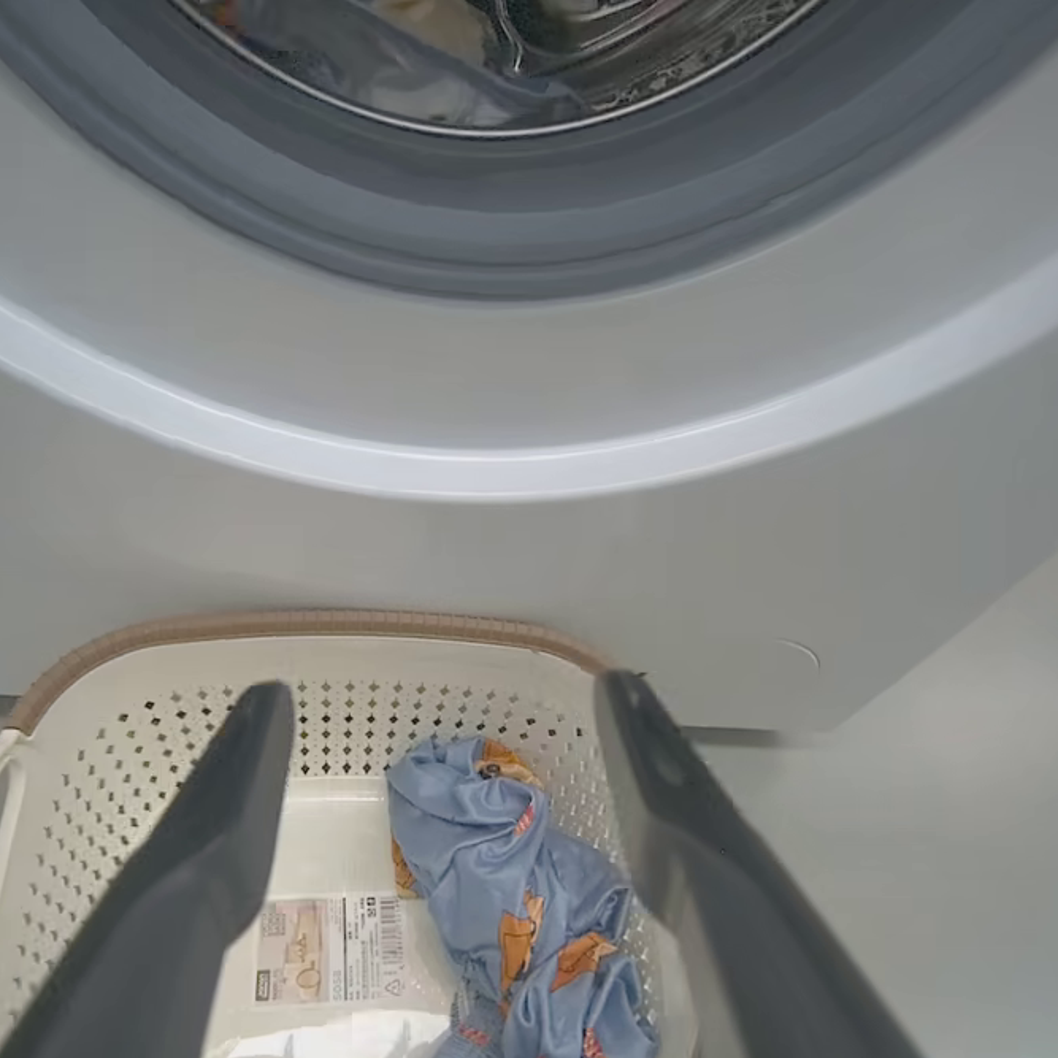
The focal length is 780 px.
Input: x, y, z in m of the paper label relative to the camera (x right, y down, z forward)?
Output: (-0.049, 0.177, 0.399)
